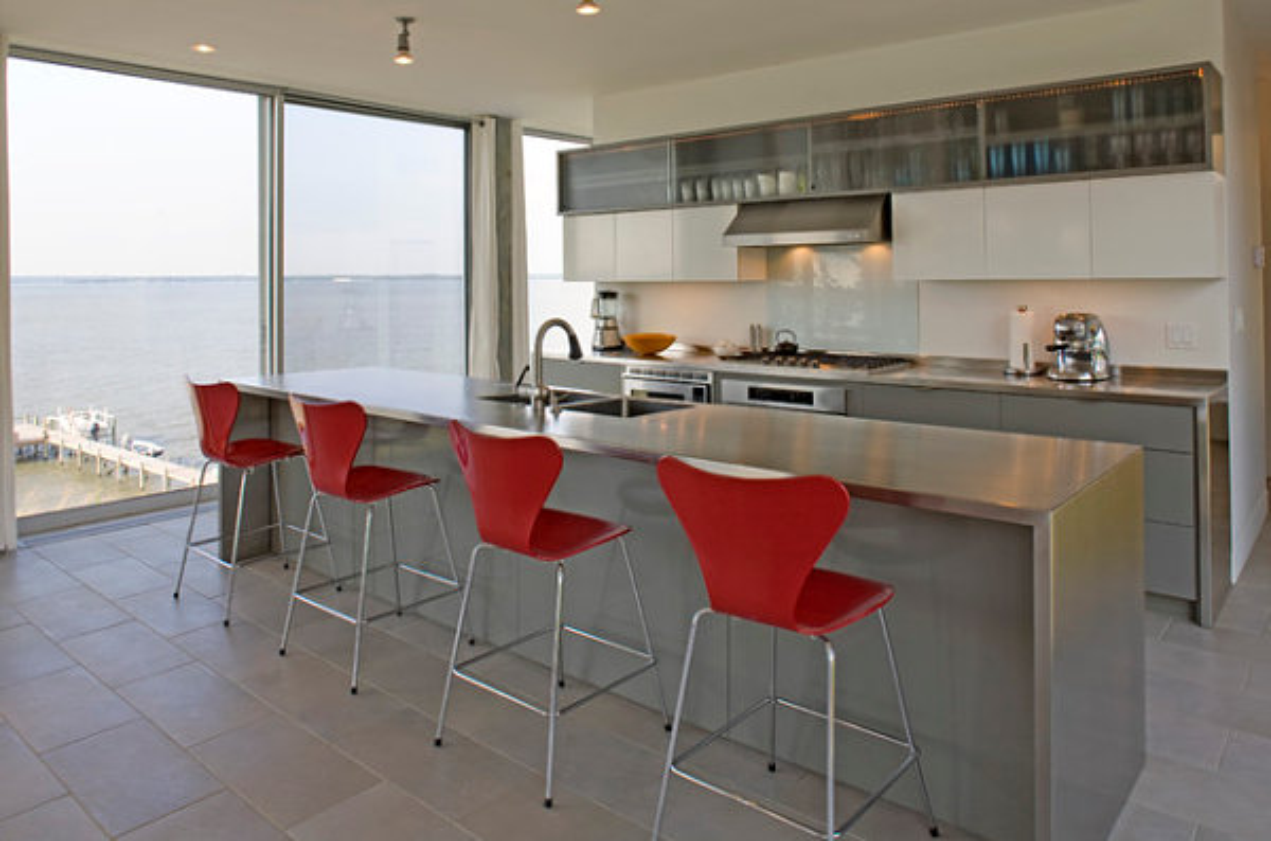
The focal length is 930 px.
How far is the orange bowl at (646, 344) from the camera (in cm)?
616.8
